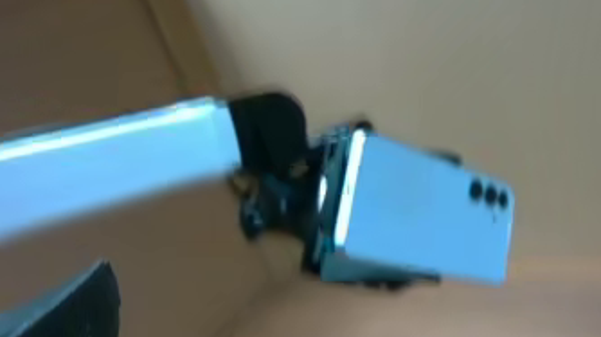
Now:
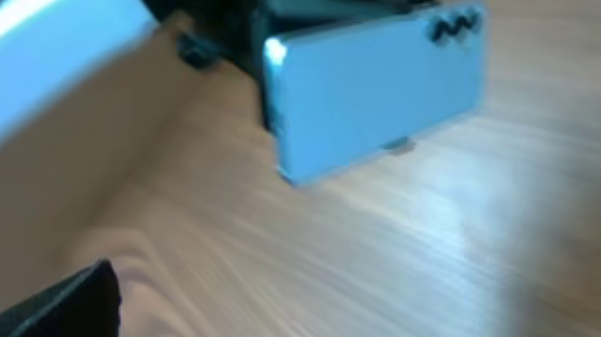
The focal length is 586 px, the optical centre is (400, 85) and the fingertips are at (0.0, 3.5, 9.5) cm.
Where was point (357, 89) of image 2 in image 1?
[406, 198]
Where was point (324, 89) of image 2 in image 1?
[387, 186]
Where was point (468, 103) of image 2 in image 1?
[496, 270]
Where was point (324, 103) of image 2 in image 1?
[381, 194]
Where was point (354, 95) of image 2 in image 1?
[404, 201]
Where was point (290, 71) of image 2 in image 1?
[366, 152]
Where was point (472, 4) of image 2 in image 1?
[504, 185]
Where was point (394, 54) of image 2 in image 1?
[442, 191]
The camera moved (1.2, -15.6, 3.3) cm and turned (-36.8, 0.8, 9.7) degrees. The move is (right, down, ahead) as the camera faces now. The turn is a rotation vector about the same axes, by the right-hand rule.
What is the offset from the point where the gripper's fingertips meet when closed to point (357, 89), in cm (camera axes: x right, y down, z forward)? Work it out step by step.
In image 1: (406, 198)
Lens distortion: small
With the camera's turn undone = (406, 198) rotated by (36.8, -0.8, -9.7) degrees = (383, -200)
Shift in y = -200 - 89 = -289 px
Pixels from centre = -200 - 85 = -285 px
Depth = (focal length · move down - pixels from centre · move ahead) / shift = (586 · (-15.6) - (-285) · 3.3) / (-289) = (-9141.6 - (-940.5)) / (-289) = -8201.1 / (-289) = 28.4 cm
Right of the camera = (x - centre x) · depth / focal length = (357 - 400) · 28.4 / 586 = -2.1 cm
Down from the camera = (y - centre y) · depth / focal length = (89 - 85) · 28.4 / 586 = 0.2 cm
Offset = (right, down, depth) - fingertips = (-2.1, 0.2, 28.4) - (0.0, 3.5, 9.5) = (-2.1, -3.3, 18.9) cm
Between the fingers? no
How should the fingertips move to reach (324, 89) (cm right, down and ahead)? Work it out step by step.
In image 1: (387, 186)
Lens distortion: small
With the camera's turn undone = (387, 186) rotated by (36.8, -0.8, -9.7) degrees = (361, -210)
Shift in y = -210 - 89 = -299 px
Pixels from centre = -210 - 85 = -295 px
Depth = (focal length · move down - pixels from centre · move ahead) / shift = (586 · (-15.6) - (-295) · 3.3) / (-299) = (-9141.6 - (-973.5)) / (-299) = -8168.1 / (-299) = 27.3 cm
Right of the camera = (x - centre x) · depth / focal length = (324 - 400) · 27.3 / 586 = -3.5 cm
Down from the camera = (y - centre y) · depth / focal length = (89 - 85) · 27.3 / 586 = 0.2 cm
Offset = (right, down, depth) - fingertips = (-3.5, 0.2, 27.3) - (0.0, 3.5, 9.5) = (-3.5, -3.3, 17.8) cm
Between the fingers? no
